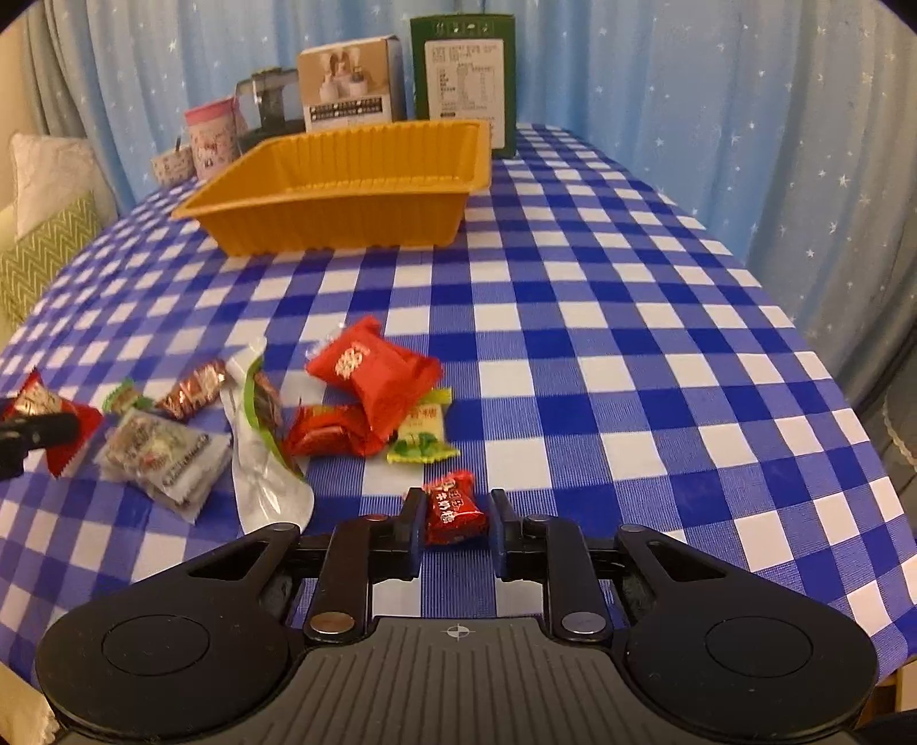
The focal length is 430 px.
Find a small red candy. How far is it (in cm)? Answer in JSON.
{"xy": [453, 516], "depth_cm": 13.8}
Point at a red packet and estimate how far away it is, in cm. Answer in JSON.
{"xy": [383, 373], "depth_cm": 19.2}
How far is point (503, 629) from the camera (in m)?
0.06
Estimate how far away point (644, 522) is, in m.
0.17
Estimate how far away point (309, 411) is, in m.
0.20
